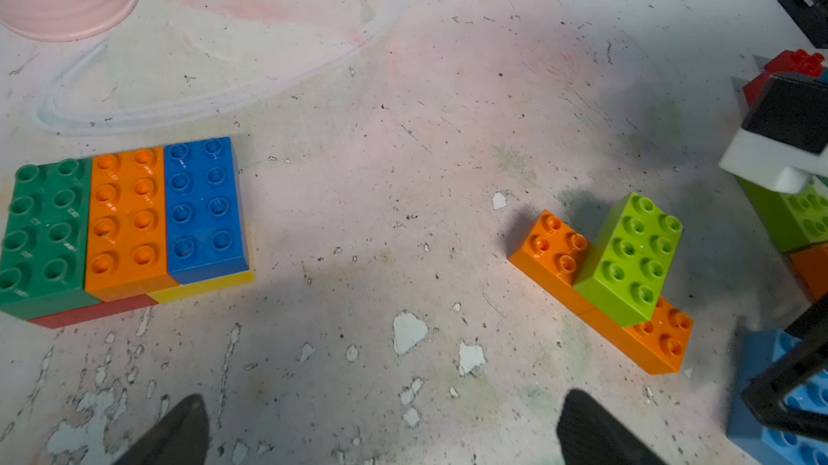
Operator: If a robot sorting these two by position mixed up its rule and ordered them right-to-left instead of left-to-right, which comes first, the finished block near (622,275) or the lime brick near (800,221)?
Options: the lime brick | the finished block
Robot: the lime brick
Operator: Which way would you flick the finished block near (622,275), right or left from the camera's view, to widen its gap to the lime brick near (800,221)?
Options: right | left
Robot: left
